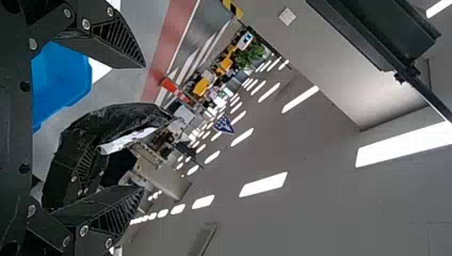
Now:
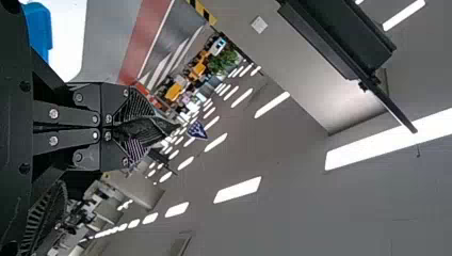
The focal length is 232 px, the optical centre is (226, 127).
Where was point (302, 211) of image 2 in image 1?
[329, 209]
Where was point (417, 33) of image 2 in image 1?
out of view
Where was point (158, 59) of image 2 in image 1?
[186, 54]
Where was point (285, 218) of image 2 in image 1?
[311, 214]
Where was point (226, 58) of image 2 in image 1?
[253, 52]
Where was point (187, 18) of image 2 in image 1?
[213, 14]
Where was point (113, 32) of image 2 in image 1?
[144, 29]
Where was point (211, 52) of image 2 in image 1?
[238, 47]
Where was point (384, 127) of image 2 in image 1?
[425, 122]
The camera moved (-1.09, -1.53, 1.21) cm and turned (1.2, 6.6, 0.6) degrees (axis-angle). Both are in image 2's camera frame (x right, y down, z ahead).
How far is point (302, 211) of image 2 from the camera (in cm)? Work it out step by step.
In image 1: (329, 209)
Lens distortion: small
Without the rotation = (329, 209) rotated by (-1.2, -6.6, -0.6) degrees = (300, 210)
Disparity in x = 300 - 302 = -2 px, too small to triangulate
Estimated depth ≈ 229.3 cm
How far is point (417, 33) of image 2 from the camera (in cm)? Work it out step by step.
In image 1: out of view, so can't triangulate
Estimated depth ≈ 280.0 cm
